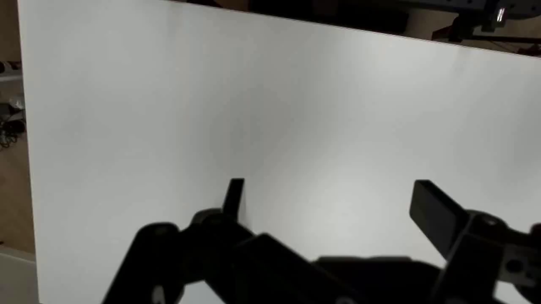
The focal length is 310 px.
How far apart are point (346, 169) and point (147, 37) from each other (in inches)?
17.66

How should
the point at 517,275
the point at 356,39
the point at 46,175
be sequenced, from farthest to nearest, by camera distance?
the point at 46,175 > the point at 356,39 > the point at 517,275

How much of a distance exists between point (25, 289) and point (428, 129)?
2208mm

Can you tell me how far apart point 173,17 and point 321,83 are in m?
0.292

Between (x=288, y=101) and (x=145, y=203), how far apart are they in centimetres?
38.8

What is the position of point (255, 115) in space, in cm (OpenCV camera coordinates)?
(-3.3, -7.2, 59.1)

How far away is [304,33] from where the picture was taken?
535 millimetres

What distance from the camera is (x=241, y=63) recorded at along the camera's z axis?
0.565 meters

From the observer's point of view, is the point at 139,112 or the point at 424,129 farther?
the point at 139,112

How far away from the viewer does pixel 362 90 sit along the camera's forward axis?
549 millimetres

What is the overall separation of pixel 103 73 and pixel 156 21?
0.153 metres

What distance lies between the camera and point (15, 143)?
1869 mm

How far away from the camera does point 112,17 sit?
574mm

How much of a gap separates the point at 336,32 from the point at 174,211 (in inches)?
19.26

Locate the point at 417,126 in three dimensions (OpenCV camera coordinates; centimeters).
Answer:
(25.9, -4.7, 55.3)

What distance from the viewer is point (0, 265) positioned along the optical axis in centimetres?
188.9

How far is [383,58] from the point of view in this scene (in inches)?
20.77

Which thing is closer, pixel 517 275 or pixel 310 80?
pixel 517 275

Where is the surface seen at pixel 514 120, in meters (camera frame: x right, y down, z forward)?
(0.412, -0.056, 0.527)

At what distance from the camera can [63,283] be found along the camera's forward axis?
78.9 centimetres

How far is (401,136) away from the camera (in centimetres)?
56.2

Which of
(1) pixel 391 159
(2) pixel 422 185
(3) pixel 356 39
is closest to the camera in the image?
(2) pixel 422 185

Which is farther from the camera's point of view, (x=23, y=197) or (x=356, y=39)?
(x=23, y=197)
